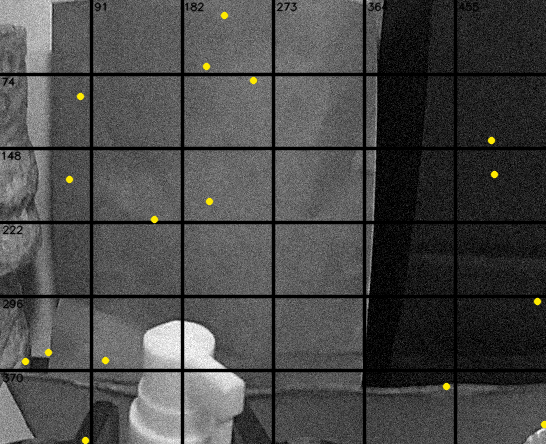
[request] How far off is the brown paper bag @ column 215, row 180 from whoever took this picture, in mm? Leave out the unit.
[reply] 368
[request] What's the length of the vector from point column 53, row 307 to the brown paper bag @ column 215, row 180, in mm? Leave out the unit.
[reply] 162
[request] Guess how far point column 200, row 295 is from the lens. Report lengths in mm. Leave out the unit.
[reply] 378
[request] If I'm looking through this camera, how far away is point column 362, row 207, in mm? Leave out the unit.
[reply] 378
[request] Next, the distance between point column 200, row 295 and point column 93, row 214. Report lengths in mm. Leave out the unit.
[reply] 85
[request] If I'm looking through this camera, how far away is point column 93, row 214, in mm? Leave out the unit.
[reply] 382
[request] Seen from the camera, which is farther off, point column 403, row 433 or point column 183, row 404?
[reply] point column 403, row 433
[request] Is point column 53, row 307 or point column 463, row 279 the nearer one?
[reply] point column 463, row 279
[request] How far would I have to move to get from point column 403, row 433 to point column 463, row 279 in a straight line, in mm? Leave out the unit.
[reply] 96
